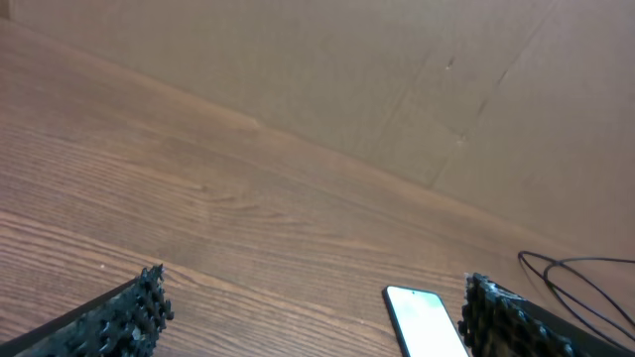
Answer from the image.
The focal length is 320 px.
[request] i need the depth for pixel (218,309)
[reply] 26.7 cm
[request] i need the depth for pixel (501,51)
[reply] 55.3 cm
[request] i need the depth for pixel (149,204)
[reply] 33.1 cm
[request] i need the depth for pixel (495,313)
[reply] 8.2 cm
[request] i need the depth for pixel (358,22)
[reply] 53.8 cm
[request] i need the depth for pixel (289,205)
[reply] 42.6 cm
